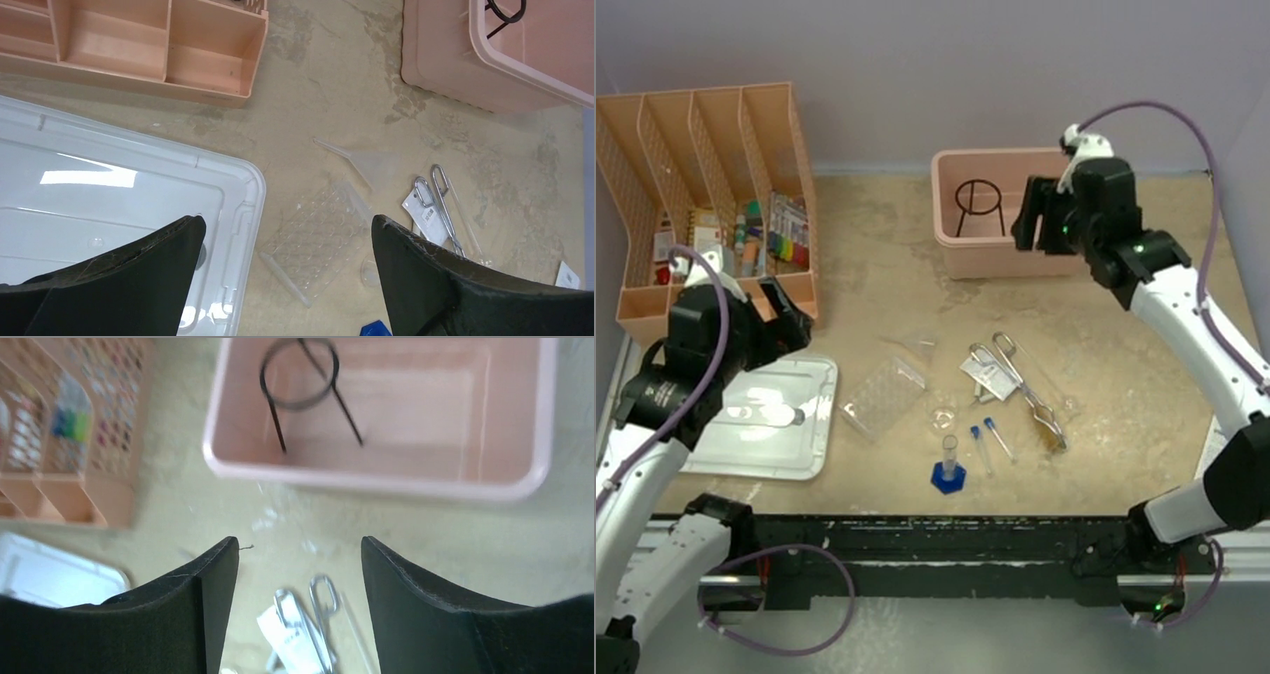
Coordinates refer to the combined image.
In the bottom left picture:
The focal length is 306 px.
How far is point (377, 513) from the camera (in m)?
0.39
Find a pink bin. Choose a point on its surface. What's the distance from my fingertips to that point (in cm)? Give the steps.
Where the fingertips would meet: at (299, 542), depth: about 15.0 cm
Pink bin: at (378, 481), depth: about 24.7 cm
Ahead = object depth - fingertip depth = 24.7 - 15.0 = 9.7 cm
Right of the fingertips: about 6.3 cm
Down from the fingertips: about -3.9 cm
Total distance = sqrt(ahead^2 + right^2 + down^2) = sqrt(9.7^2 + 6.3^2 + (-3.9)^2) = 12.2 cm
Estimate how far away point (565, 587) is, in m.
0.33
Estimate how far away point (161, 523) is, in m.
0.46
